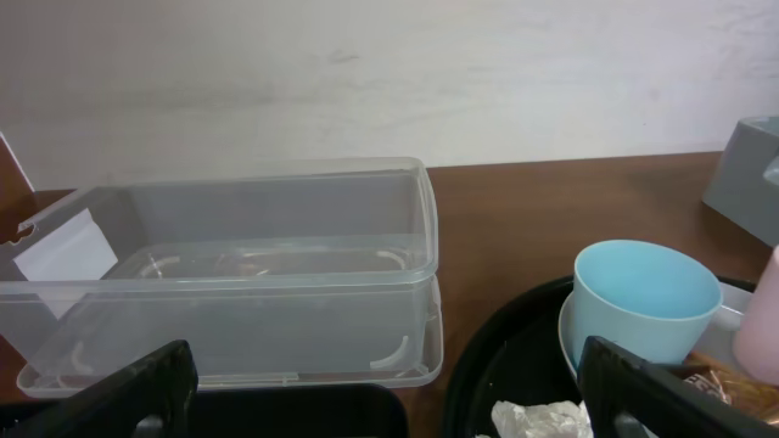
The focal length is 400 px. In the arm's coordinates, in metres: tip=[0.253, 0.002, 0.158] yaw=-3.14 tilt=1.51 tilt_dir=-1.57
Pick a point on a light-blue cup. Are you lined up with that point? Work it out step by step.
Light-blue cup: at (648, 293)
Spot straight below the gripper: below the picture
Gap right in the picture ≈ 0.171 m
Gap up in the picture ≈ 0.142 m
Picture right, in the arm's axes = (cos(yaw), sin(yaw)) = (cos(-3.14), sin(-3.14)) = (-1.000, -0.002)
Picture up, in the arm's axes = (-sin(yaw), cos(yaw)) = (0.002, -1.000)
Move = gap right × picture right + gap up × picture up = 0.171 × (-1.000, -0.002) + 0.142 × (0.002, -1.000) = (-0.171, -0.142) m
Goal = tip + move = (0.253, 0.002) + (-0.171, -0.142) = (0.082, -0.140) m
Length of the move = √((-0.171)² + (-0.142)²) = 0.222 m
Lined up (within 0.02 m)? 0.222 ≥ 0.02, so no
